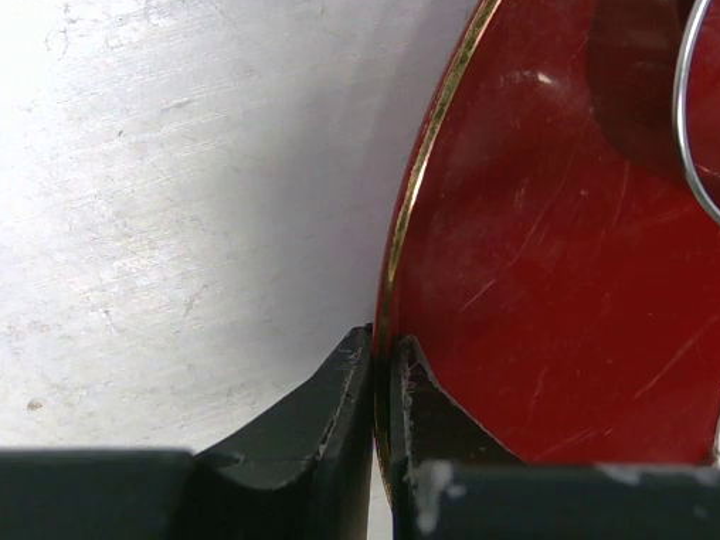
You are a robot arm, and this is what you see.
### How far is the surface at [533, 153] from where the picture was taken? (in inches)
Around 5 in.

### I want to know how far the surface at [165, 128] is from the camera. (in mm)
Around 127 mm.

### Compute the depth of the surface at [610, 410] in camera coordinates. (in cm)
Around 17 cm.

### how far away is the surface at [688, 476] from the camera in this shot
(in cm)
Around 3 cm.

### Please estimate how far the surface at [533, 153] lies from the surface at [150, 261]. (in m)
Around 0.09 m.

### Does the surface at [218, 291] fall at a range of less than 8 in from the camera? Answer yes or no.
Yes.

